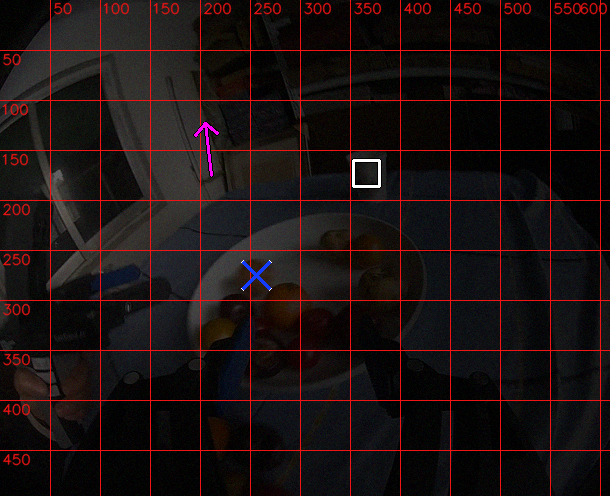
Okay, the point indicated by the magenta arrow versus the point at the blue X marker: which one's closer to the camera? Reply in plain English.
It looks like the point at the blue X marker is nearer.
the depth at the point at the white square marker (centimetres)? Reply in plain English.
Its depth is about 37.3 cm.
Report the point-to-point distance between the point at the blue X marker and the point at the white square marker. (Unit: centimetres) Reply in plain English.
It's about 25.7 cm.
